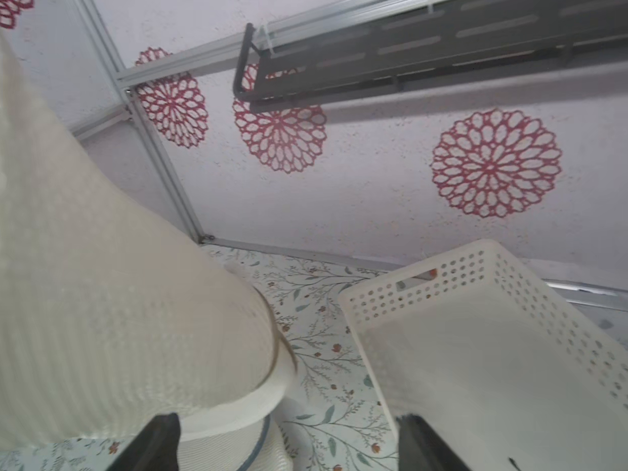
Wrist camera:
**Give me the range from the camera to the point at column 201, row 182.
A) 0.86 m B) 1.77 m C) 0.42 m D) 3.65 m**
A) 0.86 m

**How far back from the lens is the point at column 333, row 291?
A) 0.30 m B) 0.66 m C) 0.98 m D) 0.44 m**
B) 0.66 m

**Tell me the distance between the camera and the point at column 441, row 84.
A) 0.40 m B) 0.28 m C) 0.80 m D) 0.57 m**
A) 0.40 m

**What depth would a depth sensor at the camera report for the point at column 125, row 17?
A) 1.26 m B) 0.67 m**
B) 0.67 m

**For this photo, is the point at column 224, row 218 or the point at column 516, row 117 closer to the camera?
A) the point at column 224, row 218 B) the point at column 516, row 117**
B) the point at column 516, row 117

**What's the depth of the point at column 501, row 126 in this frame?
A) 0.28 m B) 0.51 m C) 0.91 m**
B) 0.51 m

